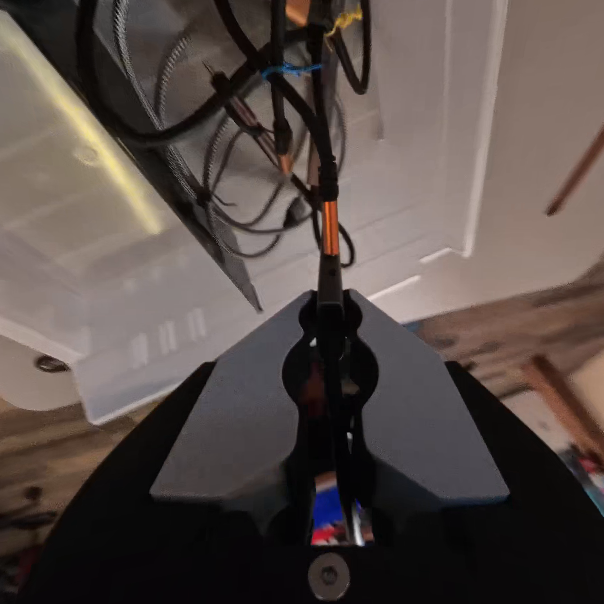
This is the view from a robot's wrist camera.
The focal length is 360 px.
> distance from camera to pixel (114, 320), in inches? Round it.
12 inches
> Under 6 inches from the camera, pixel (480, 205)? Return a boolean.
false
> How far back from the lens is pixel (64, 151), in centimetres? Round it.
22 centimetres
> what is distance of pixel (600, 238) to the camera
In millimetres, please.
468 millimetres
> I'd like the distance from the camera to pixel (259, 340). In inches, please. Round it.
4 inches
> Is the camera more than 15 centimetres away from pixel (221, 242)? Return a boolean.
true
